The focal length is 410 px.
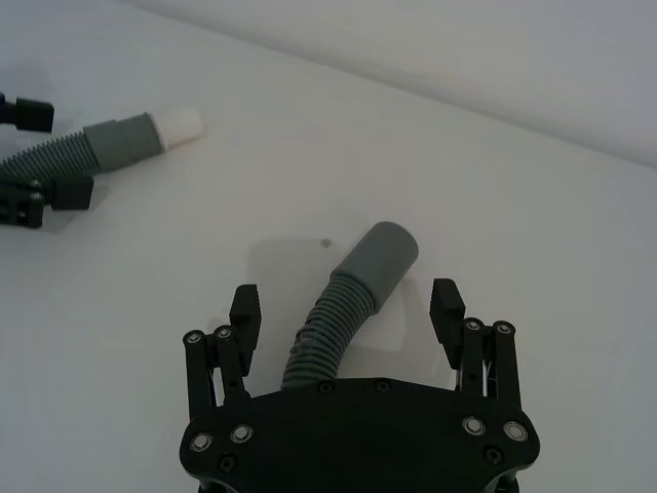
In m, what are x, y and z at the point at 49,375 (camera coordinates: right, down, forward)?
(-0.139, 0.065, 0.202)

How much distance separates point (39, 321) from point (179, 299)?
73mm

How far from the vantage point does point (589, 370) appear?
22.5 cm

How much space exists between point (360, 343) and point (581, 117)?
0.280 m

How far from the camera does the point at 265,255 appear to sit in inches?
9.84

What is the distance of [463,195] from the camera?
0.925 ft

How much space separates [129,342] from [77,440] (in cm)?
4.9

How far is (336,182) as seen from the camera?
11.33 inches

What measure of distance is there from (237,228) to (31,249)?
0.393 ft

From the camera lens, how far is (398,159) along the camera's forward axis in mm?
305

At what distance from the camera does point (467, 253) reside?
25.4cm

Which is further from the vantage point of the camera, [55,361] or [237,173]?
[237,173]

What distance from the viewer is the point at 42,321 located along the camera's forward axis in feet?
0.709

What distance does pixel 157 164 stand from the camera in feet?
0.915

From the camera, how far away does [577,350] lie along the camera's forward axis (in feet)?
0.753

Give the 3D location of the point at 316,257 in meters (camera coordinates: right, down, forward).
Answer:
(-0.005, 0.006, 0.251)

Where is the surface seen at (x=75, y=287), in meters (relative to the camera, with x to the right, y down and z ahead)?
(-0.142, 0.023, 0.227)

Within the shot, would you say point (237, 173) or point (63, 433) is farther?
point (237, 173)

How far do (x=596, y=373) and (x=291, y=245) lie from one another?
19.1cm

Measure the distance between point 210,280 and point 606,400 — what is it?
0.754 feet
